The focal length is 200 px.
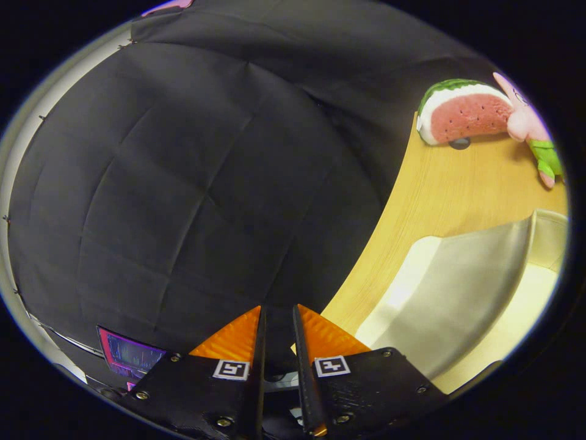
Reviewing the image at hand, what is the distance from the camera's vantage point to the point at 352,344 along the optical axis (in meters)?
0.08

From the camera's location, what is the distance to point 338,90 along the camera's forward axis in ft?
1.83

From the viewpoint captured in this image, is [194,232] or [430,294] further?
[194,232]

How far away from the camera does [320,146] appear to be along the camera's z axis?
0.75 m

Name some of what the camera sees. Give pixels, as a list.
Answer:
- wooden table (450, 183)
- watermelon plush (466, 113)

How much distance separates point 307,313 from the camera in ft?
0.41

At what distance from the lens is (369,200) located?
909 millimetres

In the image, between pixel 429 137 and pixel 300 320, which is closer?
pixel 300 320

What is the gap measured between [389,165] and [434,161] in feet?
1.83

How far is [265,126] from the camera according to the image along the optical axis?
0.64 meters

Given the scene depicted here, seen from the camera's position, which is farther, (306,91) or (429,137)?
(306,91)

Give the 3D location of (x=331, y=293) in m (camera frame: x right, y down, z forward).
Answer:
(0.191, 0.397, 0.888)

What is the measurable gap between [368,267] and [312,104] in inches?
28.58

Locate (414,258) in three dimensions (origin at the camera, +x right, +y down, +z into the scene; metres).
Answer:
(0.223, 0.078, 0.312)

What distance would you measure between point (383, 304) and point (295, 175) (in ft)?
1.87

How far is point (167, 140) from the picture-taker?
502 mm

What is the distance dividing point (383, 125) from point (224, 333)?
823mm

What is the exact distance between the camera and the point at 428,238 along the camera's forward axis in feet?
1.00
